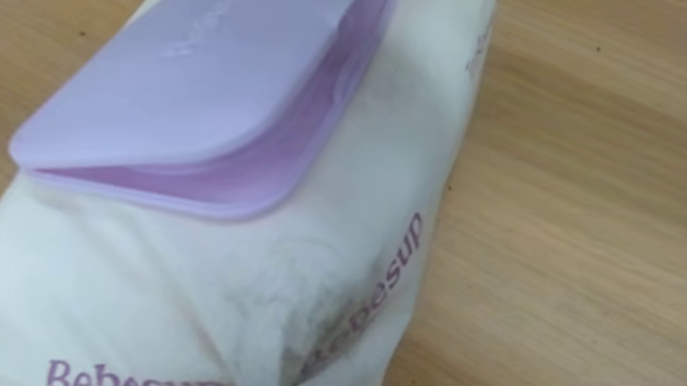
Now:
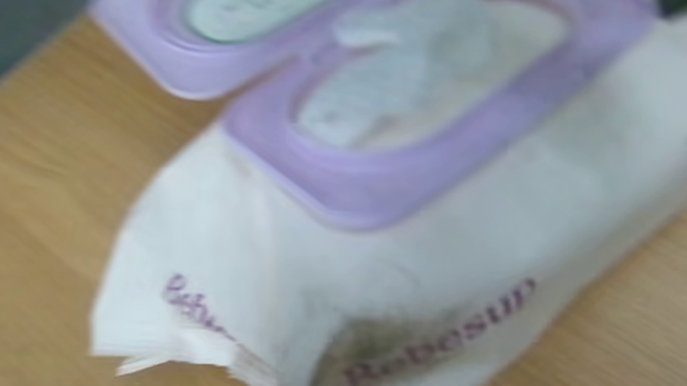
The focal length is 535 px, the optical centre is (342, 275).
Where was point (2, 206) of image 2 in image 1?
out of view
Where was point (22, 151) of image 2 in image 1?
out of view
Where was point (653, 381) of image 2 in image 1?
out of view
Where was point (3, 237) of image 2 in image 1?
out of view
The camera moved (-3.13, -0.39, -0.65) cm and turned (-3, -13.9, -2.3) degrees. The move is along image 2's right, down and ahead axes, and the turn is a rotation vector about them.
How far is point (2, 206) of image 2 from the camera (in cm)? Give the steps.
In image 1: out of view, so can't triangulate
Depth ≈ 28.5 cm
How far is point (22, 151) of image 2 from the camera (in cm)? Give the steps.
In image 1: out of view, so can't triangulate
Depth ≈ 29.5 cm
